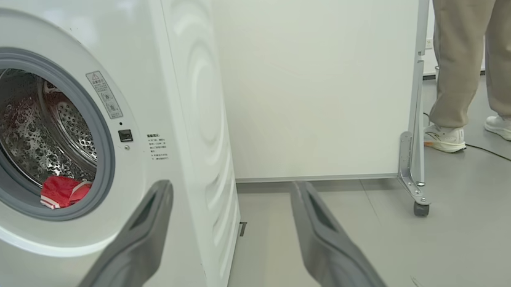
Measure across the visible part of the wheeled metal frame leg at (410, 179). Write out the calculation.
Actual size ≈ 26.1 cm
Edges: (400, 138), (420, 215)
Apparent size = √((420 − 400)² + (215 − 138)²) = 80 px
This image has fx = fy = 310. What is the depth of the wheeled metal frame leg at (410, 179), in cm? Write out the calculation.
Distance = focal length × actual size / apparent size = 310 × 26.1 / 80 = 101.1 cm
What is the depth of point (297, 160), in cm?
108.9
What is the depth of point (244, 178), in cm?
115.0
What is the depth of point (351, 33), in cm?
87.4
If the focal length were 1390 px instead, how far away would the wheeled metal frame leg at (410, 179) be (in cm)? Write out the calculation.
Distance = focal length × actual size / apparent size = 1390 × 26.1 / 80 = 453.5 cm
